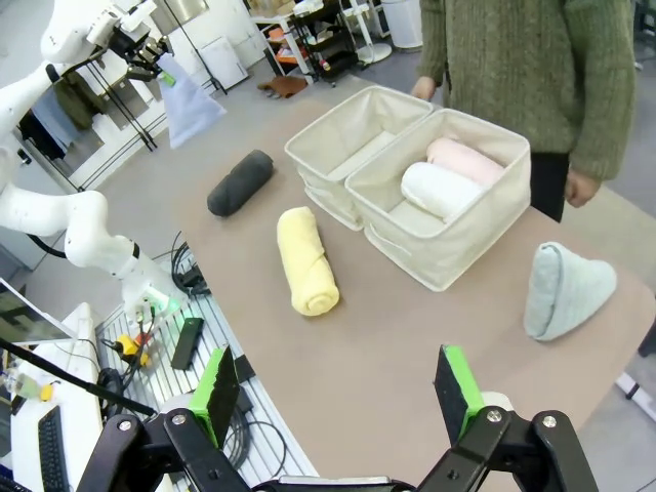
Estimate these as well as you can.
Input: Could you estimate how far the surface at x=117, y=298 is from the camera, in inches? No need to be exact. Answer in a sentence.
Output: The surface at x=117, y=298 has a depth from the camera of 93 in.
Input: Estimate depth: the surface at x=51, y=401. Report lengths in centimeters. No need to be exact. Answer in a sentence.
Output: The z-distance from the camera to the surface at x=51, y=401 is 91 cm.
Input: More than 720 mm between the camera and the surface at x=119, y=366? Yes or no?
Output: Yes
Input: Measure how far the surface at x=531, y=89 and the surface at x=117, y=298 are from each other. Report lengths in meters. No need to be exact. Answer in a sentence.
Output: The real-world distance between the surface at x=531, y=89 and the surface at x=117, y=298 is approximately 2.68 m.
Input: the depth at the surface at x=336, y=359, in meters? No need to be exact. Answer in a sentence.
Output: Relative to the camera, the surface at x=336, y=359 sits at a depth of 0.62 m.
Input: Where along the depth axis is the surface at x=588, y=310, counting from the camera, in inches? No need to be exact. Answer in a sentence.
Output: Measured from the camera, the surface at x=588, y=310 is 18 in away.
